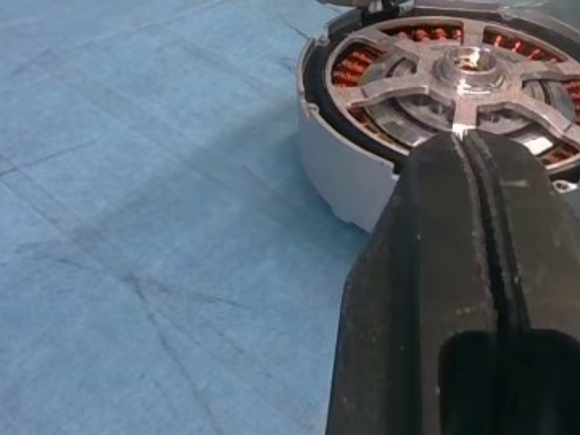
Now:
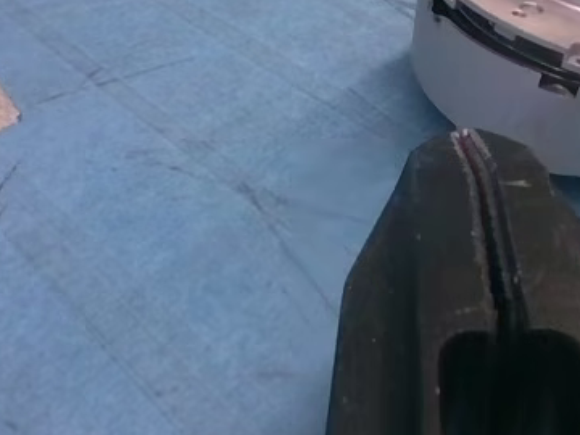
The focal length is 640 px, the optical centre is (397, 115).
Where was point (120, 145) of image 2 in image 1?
[11, 239]
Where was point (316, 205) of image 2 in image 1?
[197, 291]
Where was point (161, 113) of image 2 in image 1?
[56, 202]
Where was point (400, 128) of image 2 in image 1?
[288, 205]
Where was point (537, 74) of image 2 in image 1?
moved
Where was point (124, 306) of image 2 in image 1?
out of view
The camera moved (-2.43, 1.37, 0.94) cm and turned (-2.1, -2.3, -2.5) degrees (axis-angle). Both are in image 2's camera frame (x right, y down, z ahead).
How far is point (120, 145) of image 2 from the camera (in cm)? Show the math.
Same point in image 1: (11, 239)
Lens distortion: too large to triangulate
Depth ≈ 15.1 cm
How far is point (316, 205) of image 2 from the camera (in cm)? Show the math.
Same point in image 1: (197, 291)
Lens distortion: small
Without the rotation = (197, 291) rotated by (2.1, 2.3, 2.5) degrees = (220, 256)
Shift in x = 220 - 316 = -96 px
Pixels from centre = 220 - 397 = -177 px
Depth = (focal length · move right - pixels from centre · move ahead) / shift = (640 · (-2.43) - (-177) · 0.94) / (-96) = (-1555.2 - (-166.38)) / (-96) = -1388.82 / (-96) = 14.5 cm
